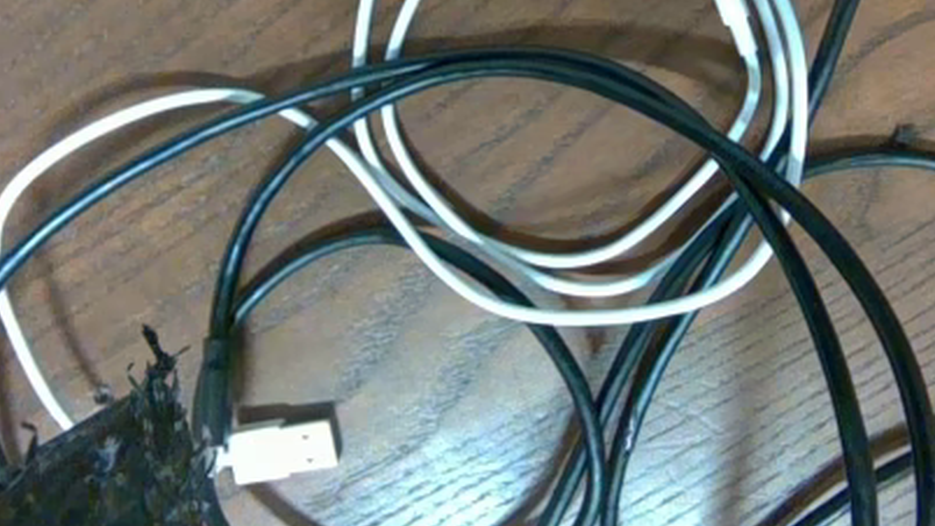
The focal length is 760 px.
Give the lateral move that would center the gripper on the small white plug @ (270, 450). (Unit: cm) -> left: 7.1 cm
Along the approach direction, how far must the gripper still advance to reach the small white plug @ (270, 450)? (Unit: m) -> 0.071 m
